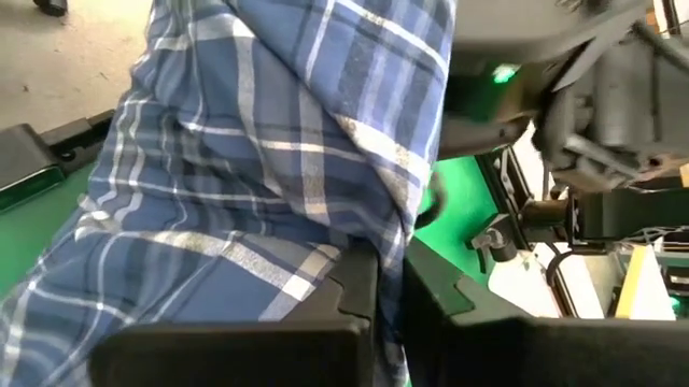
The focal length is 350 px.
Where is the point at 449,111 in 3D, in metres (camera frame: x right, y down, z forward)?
(0.048, -0.038, 0.160)

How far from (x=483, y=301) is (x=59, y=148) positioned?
0.772ft

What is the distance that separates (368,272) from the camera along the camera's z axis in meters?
0.075

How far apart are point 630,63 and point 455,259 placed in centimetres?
32.1

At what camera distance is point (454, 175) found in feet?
1.535

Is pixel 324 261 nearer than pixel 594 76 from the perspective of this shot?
Yes

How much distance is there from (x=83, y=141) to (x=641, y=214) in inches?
20.10

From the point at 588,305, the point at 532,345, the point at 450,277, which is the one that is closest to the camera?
the point at 532,345

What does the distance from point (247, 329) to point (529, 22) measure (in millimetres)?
127

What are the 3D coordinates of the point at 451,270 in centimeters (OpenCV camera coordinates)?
(2.3, 1.6, 7.5)

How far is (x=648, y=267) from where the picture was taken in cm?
86.6

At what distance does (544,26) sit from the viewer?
113mm

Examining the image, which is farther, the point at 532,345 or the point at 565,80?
the point at 565,80

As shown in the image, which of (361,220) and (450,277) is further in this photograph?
(361,220)

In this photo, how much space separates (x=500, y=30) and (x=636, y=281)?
3.255 ft

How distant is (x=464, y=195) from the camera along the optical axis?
47.9 cm

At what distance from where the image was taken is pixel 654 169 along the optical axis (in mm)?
177

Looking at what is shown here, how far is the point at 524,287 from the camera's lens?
488 mm

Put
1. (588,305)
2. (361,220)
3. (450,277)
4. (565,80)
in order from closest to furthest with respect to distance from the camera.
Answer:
(450,277), (361,220), (565,80), (588,305)

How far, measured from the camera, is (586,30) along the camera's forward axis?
4.45 inches

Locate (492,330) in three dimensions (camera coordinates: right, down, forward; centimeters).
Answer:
(2.0, 1.8, 4.6)

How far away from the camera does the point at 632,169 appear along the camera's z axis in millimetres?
176
